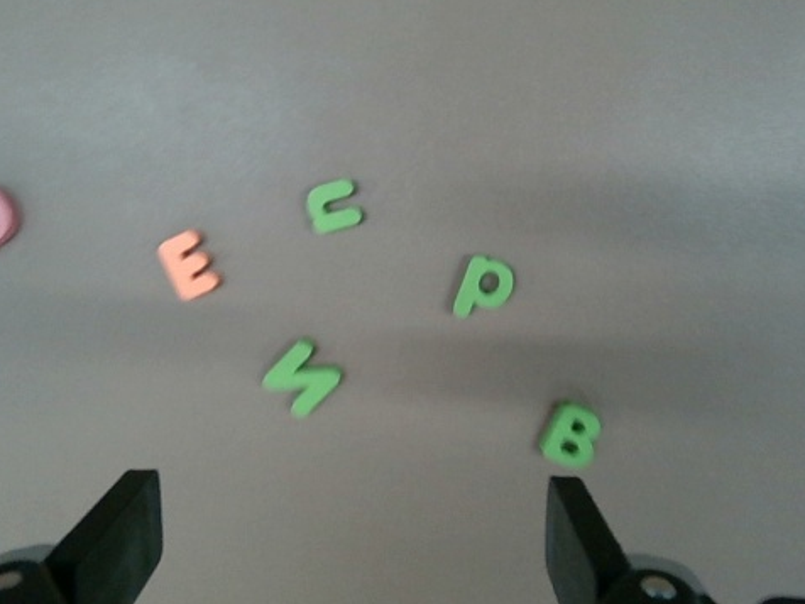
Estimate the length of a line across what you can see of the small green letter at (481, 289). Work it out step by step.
Physical span ≈ 2.3 cm
Edge pixels: (463, 282), (505, 299)
Span in pixels = √((505 − 463)² + (299 − 282)²) = 45 px
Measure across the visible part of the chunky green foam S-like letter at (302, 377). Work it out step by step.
Physical span ≈ 3.1 cm
Edge pixels: (282, 357), (324, 399)
Span in pixels = √((324 − 282)² + (399 − 357)²) = 59 px
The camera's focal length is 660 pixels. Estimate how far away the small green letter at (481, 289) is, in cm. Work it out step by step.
Distance = focal length × physical span ÷ span in pixels = 660 × 2.3 ÷ 45 = 33.7 cm
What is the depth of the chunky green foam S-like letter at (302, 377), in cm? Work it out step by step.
Distance = focal length × physical span ÷ span in pixels = 660 × 3.1 ÷ 59 = 34.7 cm
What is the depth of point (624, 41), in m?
0.318
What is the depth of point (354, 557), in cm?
36.1
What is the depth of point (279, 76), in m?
0.324
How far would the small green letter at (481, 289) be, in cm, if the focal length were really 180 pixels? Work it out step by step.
Distance = focal length × physical span ÷ span in pixels = 180 × 2.3 ÷ 45 = 9.2 cm
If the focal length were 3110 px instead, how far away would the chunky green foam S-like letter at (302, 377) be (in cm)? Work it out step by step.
Distance = focal length × physical span ÷ span in pixels = 3110 × 3.1 ÷ 59 = 163.4 cm
